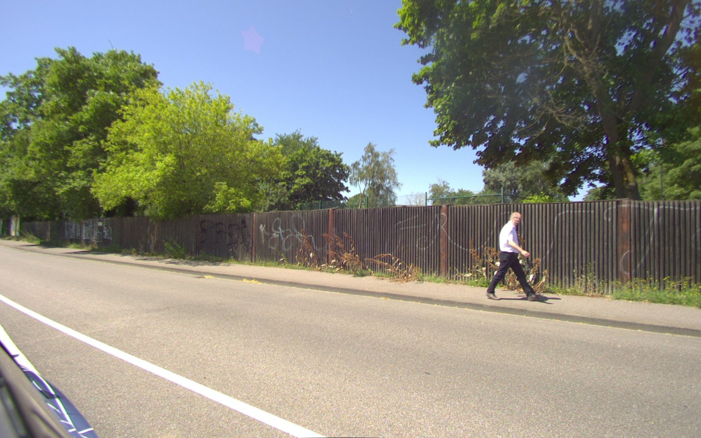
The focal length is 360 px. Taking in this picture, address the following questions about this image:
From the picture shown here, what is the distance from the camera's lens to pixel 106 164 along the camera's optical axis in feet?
68.5

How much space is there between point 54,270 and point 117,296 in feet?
26.6

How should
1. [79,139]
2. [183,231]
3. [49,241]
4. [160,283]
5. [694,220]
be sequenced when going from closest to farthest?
[694,220] < [160,283] < [183,231] < [79,139] < [49,241]

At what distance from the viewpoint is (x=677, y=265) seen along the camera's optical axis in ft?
23.8

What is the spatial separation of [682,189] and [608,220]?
3599cm

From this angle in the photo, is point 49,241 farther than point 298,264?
Yes

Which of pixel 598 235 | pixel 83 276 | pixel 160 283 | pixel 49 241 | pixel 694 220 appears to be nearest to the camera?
pixel 694 220

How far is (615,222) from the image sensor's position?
25.9 feet

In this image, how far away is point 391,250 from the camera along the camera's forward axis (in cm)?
1104

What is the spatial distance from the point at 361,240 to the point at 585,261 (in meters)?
5.97

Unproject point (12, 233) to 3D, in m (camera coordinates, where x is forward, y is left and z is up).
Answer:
(45.91, 41.98, -1.85)

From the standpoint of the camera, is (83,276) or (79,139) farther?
(79,139)

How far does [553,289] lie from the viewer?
8247mm

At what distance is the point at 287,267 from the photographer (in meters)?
13.2

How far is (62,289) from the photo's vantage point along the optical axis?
9255 mm

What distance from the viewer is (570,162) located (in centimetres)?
1776

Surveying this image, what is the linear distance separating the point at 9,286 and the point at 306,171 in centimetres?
5630

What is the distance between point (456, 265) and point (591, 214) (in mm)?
3310

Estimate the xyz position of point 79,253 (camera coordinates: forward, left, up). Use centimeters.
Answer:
(2223, 1623, -210)

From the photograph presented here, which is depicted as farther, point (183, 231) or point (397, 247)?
point (183, 231)

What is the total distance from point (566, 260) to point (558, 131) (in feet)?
43.9

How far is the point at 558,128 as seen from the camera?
1628 centimetres

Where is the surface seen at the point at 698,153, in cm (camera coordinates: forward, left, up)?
(3333, -3236, 570)
